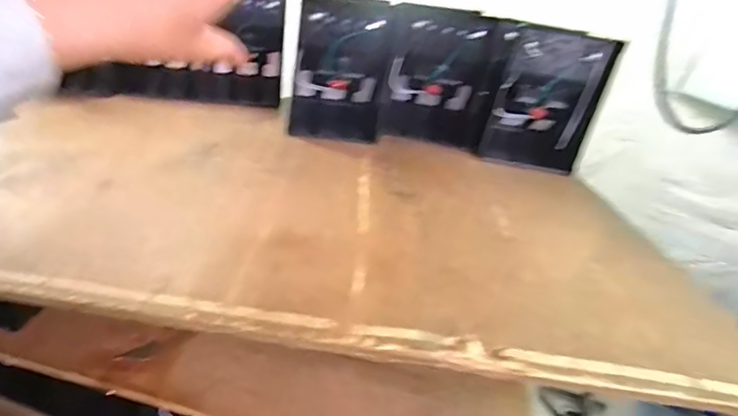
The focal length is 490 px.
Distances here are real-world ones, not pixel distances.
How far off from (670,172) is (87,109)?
0.802 meters

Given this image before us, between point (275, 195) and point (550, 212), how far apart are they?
23.0 centimetres

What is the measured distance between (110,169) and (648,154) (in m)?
0.762

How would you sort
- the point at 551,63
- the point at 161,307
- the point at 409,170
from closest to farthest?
the point at 161,307 < the point at 409,170 < the point at 551,63

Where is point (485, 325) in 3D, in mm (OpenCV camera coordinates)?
(60, 63, 273)

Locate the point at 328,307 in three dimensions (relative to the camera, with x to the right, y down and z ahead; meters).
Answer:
(-0.023, 0.054, 0.266)

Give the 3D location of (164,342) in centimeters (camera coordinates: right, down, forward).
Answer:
(-17.9, 11.8, 40.4)

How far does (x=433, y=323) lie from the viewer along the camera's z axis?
26.6 cm

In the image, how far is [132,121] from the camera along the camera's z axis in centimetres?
48.9

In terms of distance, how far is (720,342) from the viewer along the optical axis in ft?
1.006

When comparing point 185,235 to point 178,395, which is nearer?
point 185,235

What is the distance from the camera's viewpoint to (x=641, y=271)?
1.218 ft

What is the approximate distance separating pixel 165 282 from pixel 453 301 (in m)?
0.162

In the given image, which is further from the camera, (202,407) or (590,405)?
(590,405)

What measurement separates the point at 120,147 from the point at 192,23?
204 millimetres

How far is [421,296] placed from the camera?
28.6cm

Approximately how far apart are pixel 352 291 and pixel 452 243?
0.099m

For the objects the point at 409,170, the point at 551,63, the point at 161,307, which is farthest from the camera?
the point at 551,63

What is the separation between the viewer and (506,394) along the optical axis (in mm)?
422

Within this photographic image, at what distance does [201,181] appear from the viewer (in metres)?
0.374

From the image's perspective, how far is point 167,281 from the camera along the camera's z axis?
0.259m

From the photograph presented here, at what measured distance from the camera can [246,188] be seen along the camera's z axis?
1.243 feet

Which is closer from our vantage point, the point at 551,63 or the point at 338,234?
the point at 338,234
